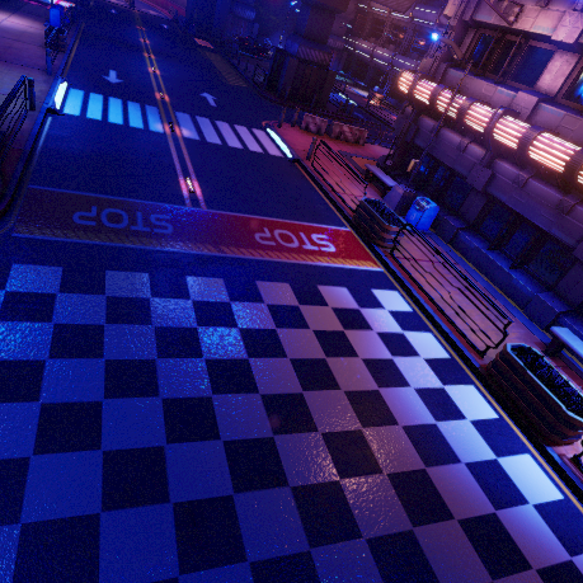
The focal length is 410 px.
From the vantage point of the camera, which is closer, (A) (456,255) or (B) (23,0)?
(A) (456,255)

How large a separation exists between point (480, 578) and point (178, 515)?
4584 mm

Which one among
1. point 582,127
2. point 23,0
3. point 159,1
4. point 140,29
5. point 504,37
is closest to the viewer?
point 582,127

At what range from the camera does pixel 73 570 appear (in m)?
4.43

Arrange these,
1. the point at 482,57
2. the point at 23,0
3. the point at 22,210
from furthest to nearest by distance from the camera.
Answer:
the point at 23,0 > the point at 482,57 > the point at 22,210

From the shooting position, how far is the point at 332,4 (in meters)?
29.3

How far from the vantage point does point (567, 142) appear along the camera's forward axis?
12.4 metres

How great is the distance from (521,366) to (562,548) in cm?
359

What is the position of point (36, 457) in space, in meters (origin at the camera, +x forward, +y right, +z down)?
(5.28, -3.54, 2.31)

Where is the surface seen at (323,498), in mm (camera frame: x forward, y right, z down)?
(6261, 479, 3246)

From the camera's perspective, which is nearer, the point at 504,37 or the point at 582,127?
the point at 582,127

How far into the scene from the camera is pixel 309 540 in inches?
223

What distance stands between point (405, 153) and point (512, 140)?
21.6 feet

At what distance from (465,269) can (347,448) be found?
10120 mm

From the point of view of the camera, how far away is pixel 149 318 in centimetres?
820

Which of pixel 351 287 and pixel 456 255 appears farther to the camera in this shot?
pixel 456 255

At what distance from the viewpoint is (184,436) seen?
6.32 meters

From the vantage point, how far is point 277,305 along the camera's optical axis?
32.9 feet

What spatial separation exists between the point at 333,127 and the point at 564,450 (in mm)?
21509

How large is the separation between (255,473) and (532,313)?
11068 millimetres

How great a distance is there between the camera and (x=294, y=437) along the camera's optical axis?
23.0 feet

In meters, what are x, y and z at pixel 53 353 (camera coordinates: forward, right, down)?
(6.74, -4.14, 1.09)

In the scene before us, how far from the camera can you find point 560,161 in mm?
12327
